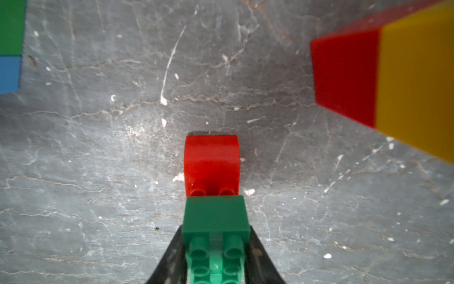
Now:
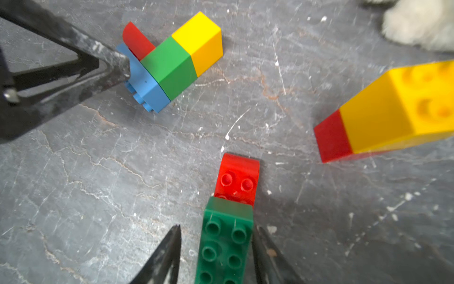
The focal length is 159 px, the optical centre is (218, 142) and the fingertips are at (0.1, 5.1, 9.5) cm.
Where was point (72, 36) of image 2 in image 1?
out of view
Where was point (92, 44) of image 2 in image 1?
out of view
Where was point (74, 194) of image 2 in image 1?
[18, 219]
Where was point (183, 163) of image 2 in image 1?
[119, 156]
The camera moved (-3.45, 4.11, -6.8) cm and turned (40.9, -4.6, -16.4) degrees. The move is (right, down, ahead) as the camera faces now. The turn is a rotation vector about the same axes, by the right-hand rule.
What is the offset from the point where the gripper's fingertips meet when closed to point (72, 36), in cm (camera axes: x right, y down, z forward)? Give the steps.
In image 1: out of view, so can't triangulate
Estimated depth ≈ 8.8 cm
Right of the camera ≈ -8.0 cm
Down from the camera ≈ -5.5 cm
From the fingertips = (right, down, depth) - fingertips = (-8.0, -5.5, 8.8) - (0.1, 5.1, 9.5) = (-8.1, -10.6, -0.7) cm
Between the fingers? no
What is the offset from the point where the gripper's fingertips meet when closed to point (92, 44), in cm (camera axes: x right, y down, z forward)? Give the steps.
In image 1: out of view, so can't triangulate
Estimated depth ≈ 9.7 cm
Right of the camera ≈ -7.6 cm
Down from the camera ≈ -5.5 cm
From the fingertips = (right, down, depth) - fingertips = (-7.6, -5.5, 9.7) - (0.1, 5.1, 9.5) = (-7.7, -10.6, 0.2) cm
Between the fingers? no
